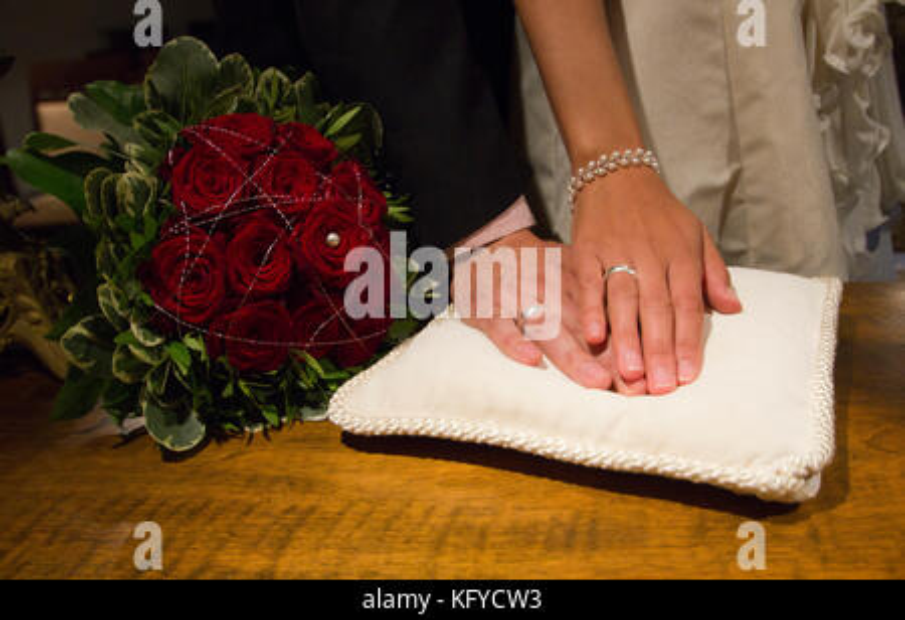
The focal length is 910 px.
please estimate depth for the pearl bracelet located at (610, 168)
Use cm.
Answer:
Approximately 69.7 cm.
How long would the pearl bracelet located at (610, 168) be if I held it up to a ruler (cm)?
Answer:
Estimated 6.8 cm.
